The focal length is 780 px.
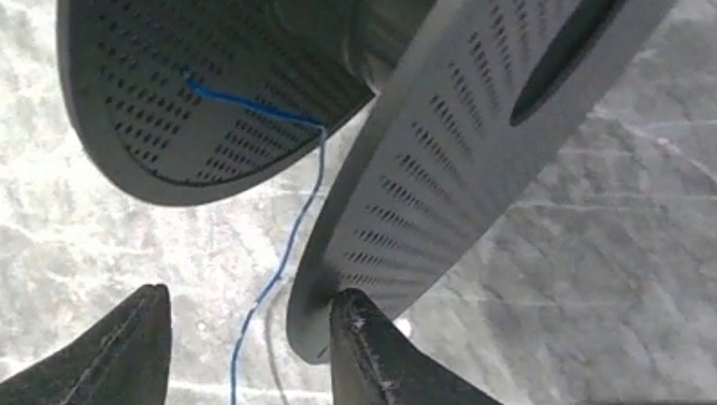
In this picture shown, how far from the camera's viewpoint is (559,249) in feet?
0.92

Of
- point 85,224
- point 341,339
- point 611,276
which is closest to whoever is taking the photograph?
point 341,339

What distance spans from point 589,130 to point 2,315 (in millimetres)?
251

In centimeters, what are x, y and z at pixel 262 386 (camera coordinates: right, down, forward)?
(-3.8, 7.0, 29.7)

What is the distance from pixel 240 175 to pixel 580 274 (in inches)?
5.07

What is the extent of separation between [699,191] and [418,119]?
175 mm

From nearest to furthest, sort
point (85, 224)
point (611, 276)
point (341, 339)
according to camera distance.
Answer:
point (341, 339) < point (611, 276) < point (85, 224)

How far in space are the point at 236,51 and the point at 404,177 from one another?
6.2 cm

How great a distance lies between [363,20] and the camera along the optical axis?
172mm

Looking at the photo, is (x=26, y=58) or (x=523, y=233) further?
(x=26, y=58)

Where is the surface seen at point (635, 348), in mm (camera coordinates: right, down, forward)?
(91, 49, 271)

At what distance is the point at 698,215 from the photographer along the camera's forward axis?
0.890ft

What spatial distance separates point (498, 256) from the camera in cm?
28.4

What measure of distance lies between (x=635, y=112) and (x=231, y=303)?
0.16 meters

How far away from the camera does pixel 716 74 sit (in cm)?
27.5

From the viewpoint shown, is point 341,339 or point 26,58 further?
point 26,58

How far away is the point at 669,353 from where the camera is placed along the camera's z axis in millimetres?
268

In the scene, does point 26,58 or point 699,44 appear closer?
point 699,44

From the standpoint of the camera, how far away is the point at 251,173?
220 millimetres

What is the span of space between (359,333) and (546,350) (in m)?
0.18

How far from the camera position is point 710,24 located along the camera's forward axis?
0.911 feet

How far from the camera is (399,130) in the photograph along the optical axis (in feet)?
0.42

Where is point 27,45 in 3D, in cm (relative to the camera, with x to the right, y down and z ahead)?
(-15.0, -7.1, 34.1)
